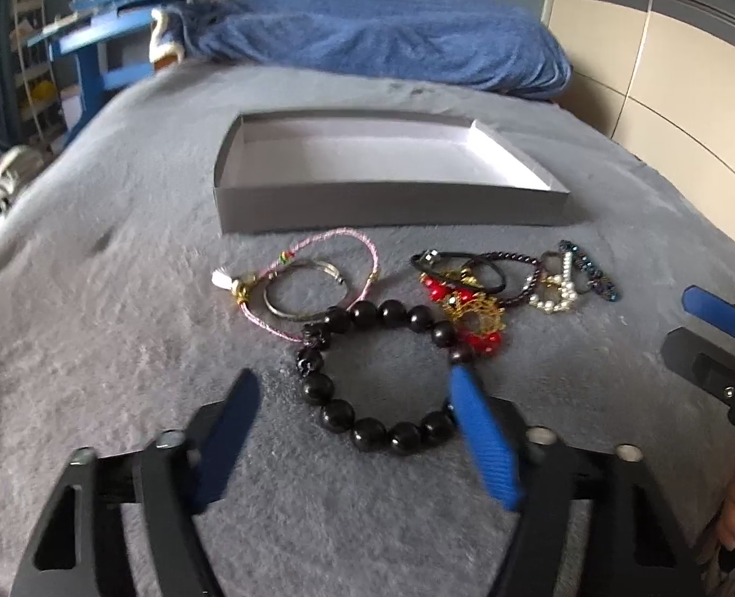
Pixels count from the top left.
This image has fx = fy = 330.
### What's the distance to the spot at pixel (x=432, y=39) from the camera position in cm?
about 80.4 cm

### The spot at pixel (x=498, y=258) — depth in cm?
about 22.3 cm

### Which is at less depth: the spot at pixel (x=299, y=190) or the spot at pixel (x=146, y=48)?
the spot at pixel (x=299, y=190)

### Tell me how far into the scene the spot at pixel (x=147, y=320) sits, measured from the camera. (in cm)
about 15.1 cm

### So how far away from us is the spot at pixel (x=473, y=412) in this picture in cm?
about 9.3 cm

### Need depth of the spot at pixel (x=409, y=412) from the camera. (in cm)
about 13.9 cm

